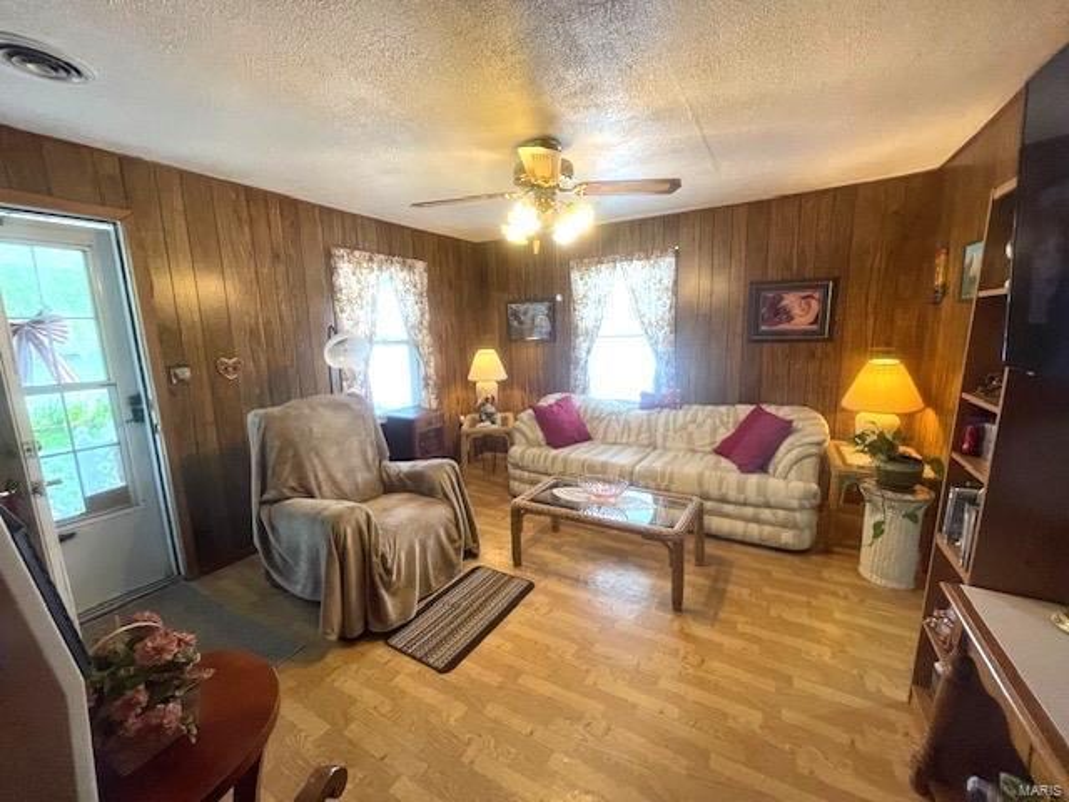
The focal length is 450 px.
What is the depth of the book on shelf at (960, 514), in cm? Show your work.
Edges: (968, 486), (949, 543)
Physical span ~ 21.0 cm
Span in pixels = sqrt((968 - 949)**2 + (543 - 486)**2) = 60 px
Depth = focal length * physical span / span in pixels = 450 * 21.0 / 60 = 157.5 cm
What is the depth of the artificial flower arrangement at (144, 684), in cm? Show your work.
Edges: (137, 614), (137, 768)
Physical span ~ 29.5 cm
Span in pixels = 768 - 614 = 154 px
Depth = focal length * physical span / span in pixels = 450 * 29.5 / 154 = 86.2 cm
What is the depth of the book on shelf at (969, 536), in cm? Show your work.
Edges: (978, 493), (966, 569)
Physical span ~ 24.6 cm
Span in pixels = sqrt((978 - 966)**2 + (569 - 493)**2) = 77 px
Depth = focal length * physical span / span in pixels = 450 * 24.6 / 77 = 143.8 cm
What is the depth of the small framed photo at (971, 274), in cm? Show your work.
Edges: (975, 241), (966, 300)
Physical span ~ 31.0 cm
Span in pixels = sqrt((975 - 966)**2 + (300 - 241)**2) = 60 px
Depth = focal length * physical span / span in pixels = 450 * 31.0 / 60 = 232.5 cm
